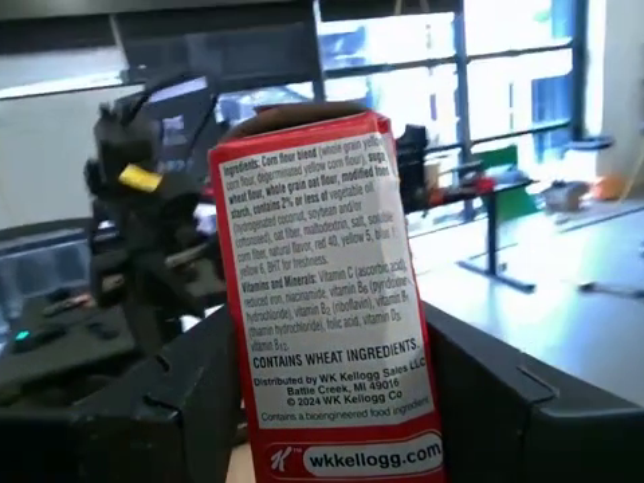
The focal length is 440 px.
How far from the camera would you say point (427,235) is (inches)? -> 157.3
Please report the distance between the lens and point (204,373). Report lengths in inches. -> 2.8
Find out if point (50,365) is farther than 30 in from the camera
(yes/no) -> yes
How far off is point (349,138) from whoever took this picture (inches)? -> 3.4
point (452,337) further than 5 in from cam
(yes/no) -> no
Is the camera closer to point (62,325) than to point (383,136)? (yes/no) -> no
